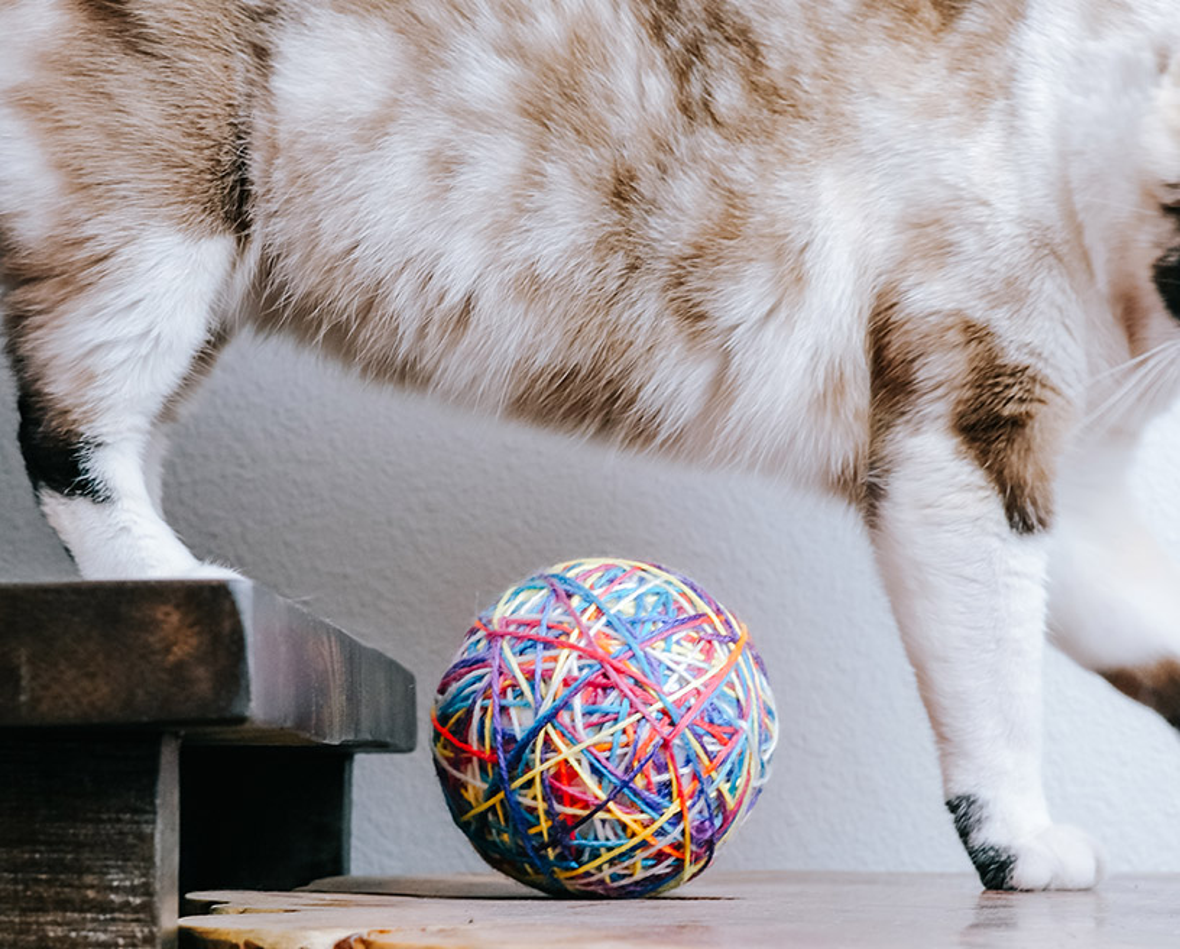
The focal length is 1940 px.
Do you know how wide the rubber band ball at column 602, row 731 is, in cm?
8.8
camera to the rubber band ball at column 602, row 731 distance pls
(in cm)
48.4
